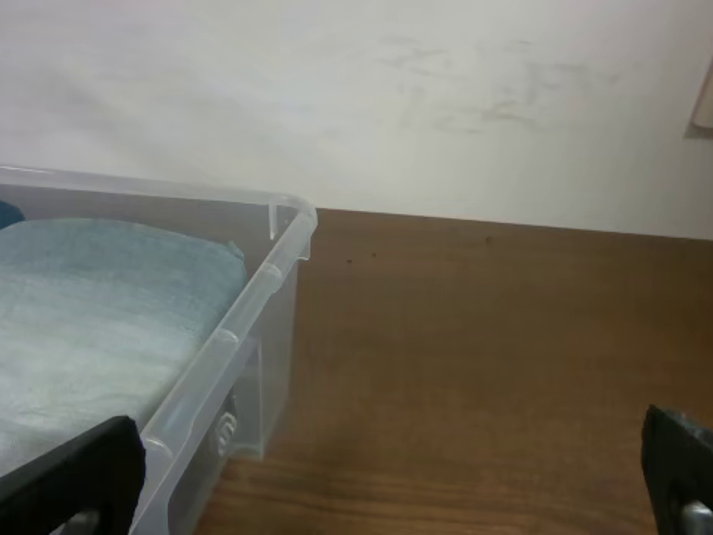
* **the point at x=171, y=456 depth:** 147 mm.
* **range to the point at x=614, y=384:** 364 mm.
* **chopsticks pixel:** Not in frame.
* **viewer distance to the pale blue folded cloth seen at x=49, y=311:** 222 mm.
